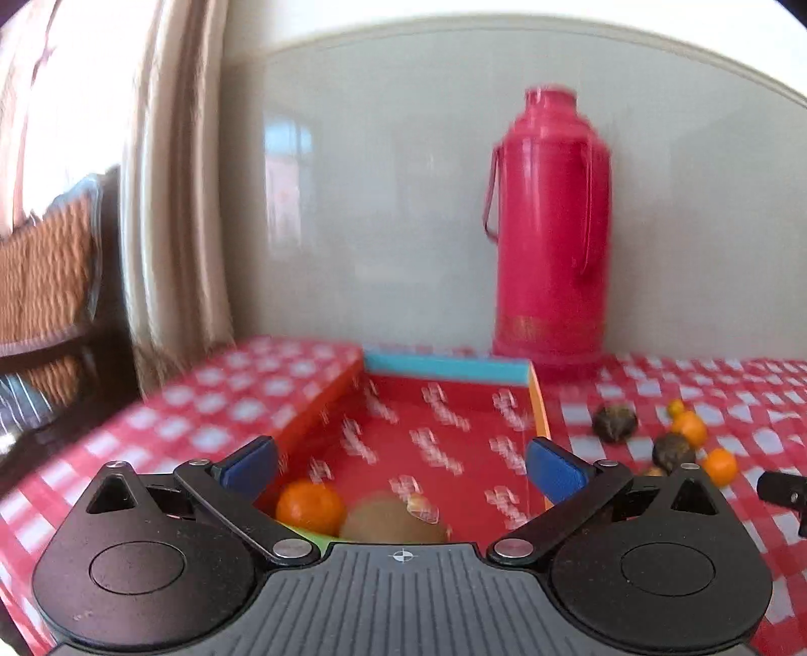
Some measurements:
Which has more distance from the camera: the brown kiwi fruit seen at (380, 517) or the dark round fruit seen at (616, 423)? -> dark round fruit
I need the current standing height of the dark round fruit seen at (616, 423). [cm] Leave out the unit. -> 2.3
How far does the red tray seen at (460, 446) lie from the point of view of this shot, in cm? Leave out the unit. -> 31.0
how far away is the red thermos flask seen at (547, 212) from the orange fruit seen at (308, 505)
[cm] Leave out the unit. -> 35.6
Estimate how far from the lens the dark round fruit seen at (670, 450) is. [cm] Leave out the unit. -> 23.8
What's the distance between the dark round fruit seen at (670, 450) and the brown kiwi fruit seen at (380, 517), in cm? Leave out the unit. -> 23.5
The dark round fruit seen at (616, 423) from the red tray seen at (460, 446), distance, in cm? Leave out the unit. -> 14.5
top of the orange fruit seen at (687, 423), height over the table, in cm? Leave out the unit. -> 3.1
